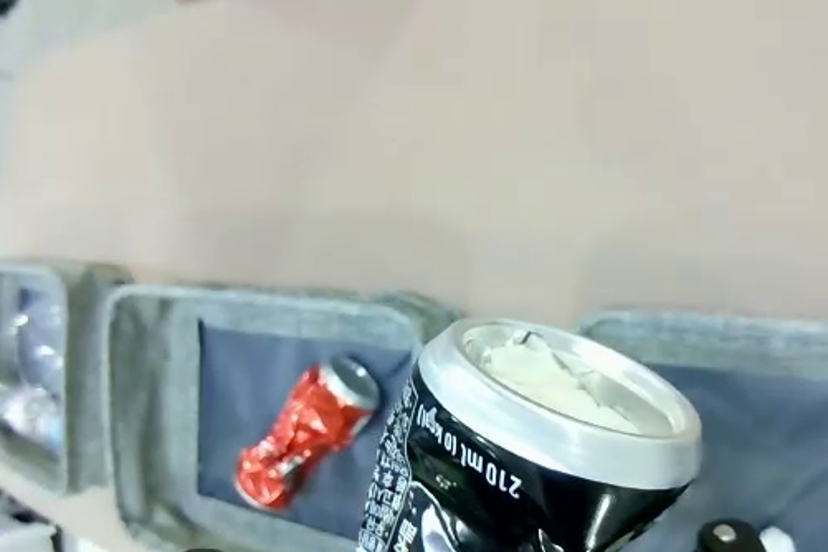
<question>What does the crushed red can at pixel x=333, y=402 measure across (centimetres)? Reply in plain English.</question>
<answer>4.6 centimetres or so.</answer>
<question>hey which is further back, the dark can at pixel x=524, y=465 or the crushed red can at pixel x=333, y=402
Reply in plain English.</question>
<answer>The crushed red can is further away.</answer>
